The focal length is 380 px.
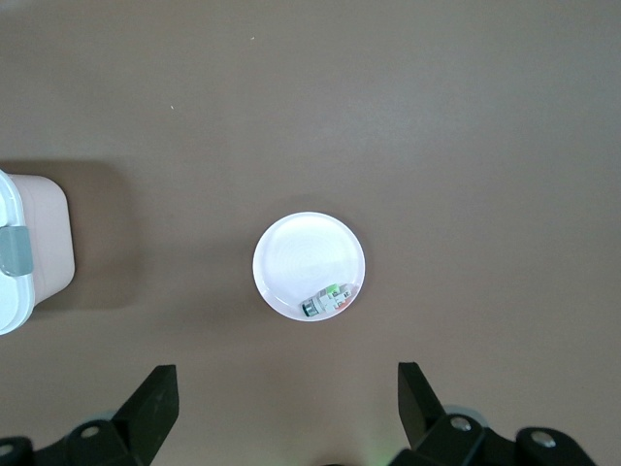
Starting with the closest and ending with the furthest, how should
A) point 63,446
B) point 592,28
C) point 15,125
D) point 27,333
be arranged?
point 63,446
point 592,28
point 15,125
point 27,333

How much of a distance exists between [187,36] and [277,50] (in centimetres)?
14.4

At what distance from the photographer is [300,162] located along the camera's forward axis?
61.0 centimetres

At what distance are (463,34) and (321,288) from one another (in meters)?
0.460

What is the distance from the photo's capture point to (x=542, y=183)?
23.79 inches

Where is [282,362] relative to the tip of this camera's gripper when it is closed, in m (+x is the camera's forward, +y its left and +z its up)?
(0.500, 0.042, -0.167)

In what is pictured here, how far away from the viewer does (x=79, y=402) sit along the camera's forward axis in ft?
2.253

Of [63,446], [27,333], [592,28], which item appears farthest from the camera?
[27,333]

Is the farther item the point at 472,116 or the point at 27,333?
the point at 27,333

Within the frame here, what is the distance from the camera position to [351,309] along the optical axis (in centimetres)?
64.6

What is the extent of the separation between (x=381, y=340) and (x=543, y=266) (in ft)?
0.981

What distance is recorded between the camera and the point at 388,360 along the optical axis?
659 millimetres

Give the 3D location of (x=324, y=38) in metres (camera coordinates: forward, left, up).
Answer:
(0.579, -0.018, 0.304)

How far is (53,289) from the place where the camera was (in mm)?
582

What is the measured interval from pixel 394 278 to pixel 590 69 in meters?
0.444

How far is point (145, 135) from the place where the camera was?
60.9 centimetres

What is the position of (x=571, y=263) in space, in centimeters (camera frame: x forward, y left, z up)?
(62.3, -43.4, -4.9)

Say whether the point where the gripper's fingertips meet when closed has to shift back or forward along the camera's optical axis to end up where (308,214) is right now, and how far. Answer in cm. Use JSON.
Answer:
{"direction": "forward", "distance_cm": 44.3}

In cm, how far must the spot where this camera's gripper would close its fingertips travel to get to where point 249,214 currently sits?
48.0

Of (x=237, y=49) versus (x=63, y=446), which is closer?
(x=63, y=446)

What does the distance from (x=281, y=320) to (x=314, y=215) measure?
0.639 ft

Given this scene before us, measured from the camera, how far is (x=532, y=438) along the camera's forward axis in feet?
0.313

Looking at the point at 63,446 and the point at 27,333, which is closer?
the point at 63,446

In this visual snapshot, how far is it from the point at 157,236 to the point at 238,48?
33.3cm

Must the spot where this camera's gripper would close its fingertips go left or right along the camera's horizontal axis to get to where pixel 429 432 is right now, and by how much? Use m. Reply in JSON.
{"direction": "right", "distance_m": 0.044}

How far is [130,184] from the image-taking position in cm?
62.3

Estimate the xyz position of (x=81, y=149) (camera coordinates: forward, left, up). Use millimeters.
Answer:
(615, 383, 141)
